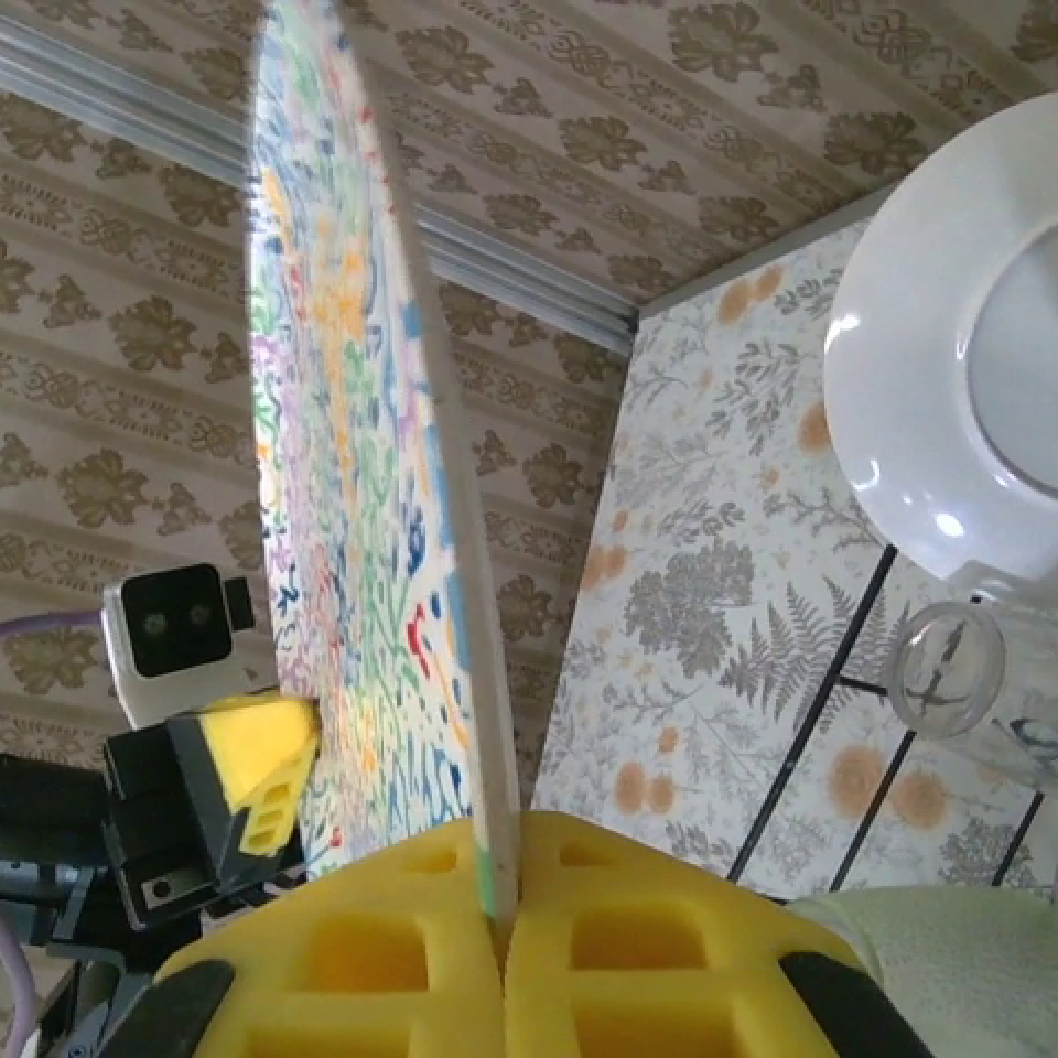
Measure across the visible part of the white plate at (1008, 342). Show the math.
True size ≈ 18.3 cm
Edges: (1008, 111), (1008, 596)
Size in the image = 596 - 111 = 485 px
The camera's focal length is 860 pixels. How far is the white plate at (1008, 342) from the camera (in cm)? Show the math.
Distance from the camera = focal length × true size / size in the image = 860 × 18.3 / 485 = 32.4 cm
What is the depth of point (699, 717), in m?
0.614
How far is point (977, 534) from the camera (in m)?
0.334
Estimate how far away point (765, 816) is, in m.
0.527
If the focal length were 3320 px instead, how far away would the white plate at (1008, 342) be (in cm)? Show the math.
Distance from the camera = focal length × true size / size in the image = 3320 × 18.3 / 485 = 125.3 cm
